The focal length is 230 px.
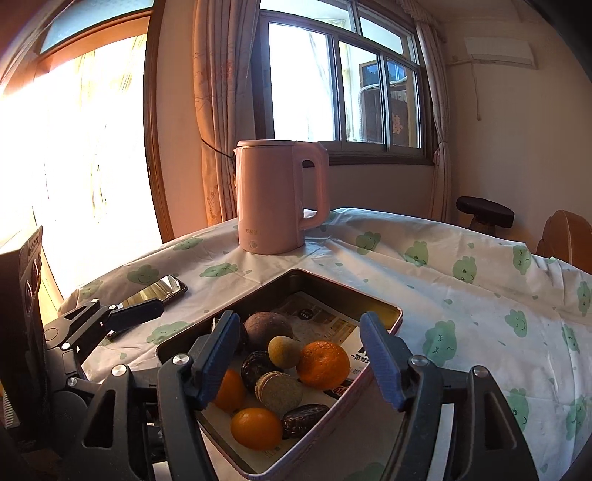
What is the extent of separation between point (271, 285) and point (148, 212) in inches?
38.64

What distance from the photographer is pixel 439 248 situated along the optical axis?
34.0cm

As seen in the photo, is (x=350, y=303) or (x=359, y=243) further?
(x=359, y=243)

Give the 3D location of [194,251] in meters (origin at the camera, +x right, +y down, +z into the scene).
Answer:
(-0.209, -0.007, 0.423)

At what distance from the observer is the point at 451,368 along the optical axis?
17.2 cm

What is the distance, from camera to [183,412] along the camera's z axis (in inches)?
1.90

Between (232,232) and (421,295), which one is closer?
(421,295)

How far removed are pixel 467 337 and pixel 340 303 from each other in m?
0.166

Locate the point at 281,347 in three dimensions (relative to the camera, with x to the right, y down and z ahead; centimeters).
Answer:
(-1.4, 7.6, 17.5)

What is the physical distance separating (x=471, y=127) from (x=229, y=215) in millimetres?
2460

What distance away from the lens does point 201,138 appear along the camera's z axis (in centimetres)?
86.3

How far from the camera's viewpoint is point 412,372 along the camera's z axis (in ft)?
0.224

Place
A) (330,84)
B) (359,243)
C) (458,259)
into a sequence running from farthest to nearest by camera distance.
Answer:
1. (330,84)
2. (359,243)
3. (458,259)

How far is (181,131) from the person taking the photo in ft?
2.679

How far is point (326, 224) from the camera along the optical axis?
1.563ft

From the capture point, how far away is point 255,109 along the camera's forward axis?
96.6 cm

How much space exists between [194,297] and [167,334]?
83 millimetres
